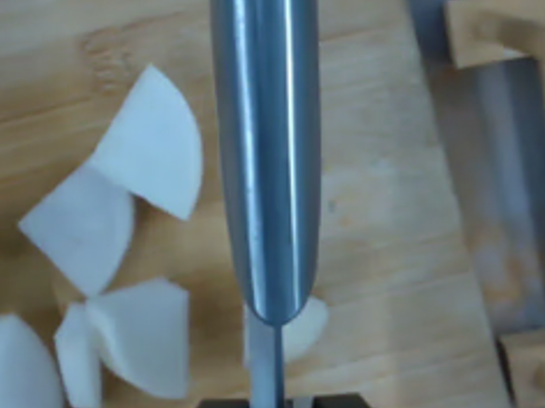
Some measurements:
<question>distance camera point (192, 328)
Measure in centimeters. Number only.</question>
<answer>32.7</answer>
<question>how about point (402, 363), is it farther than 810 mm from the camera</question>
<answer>nope</answer>
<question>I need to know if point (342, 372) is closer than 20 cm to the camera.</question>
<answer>nope</answer>
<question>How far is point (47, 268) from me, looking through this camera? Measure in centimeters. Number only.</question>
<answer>32.4</answer>
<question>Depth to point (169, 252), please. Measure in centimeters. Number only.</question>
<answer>32.3</answer>
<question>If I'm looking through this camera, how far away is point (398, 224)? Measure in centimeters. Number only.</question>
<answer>32.2</answer>
